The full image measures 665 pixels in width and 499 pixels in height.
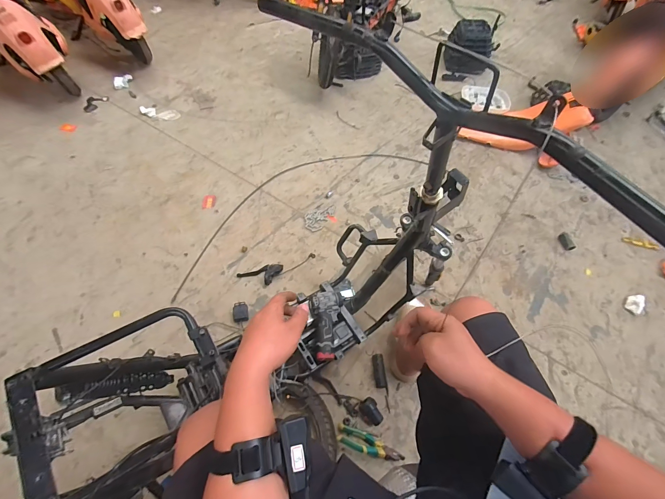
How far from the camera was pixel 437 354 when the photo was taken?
372mm

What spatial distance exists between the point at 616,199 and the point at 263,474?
430 mm

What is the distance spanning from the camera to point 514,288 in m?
1.16

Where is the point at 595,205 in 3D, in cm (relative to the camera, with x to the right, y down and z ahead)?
(121.2, -20.2, 139.5)

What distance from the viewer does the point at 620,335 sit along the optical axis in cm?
107.2

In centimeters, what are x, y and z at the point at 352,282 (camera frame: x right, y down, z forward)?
(7.3, 12.4, 112.3)

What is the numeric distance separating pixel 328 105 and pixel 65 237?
139.7 cm

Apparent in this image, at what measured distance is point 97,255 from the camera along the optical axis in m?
1.15

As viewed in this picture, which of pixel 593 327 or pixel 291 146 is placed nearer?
pixel 593 327

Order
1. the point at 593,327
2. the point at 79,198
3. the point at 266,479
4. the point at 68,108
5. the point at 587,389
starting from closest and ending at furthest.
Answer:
the point at 266,479, the point at 587,389, the point at 593,327, the point at 79,198, the point at 68,108

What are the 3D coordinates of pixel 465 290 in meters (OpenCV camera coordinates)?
(0.496, 0.154, 1.132)

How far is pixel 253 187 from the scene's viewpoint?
137.5cm

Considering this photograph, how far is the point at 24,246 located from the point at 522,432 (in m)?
1.60

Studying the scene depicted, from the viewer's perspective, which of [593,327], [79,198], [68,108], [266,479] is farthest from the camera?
[68,108]

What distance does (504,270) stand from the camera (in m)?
1.20

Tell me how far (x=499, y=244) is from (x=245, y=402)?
4.068 feet

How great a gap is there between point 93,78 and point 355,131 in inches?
61.16

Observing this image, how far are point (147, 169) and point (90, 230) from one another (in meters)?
0.37

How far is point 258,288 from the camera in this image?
110.6cm

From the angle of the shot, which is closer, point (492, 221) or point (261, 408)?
point (261, 408)

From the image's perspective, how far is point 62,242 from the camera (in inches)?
45.56

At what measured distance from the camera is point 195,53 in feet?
6.39

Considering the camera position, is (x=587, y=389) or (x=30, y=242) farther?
(x=30, y=242)
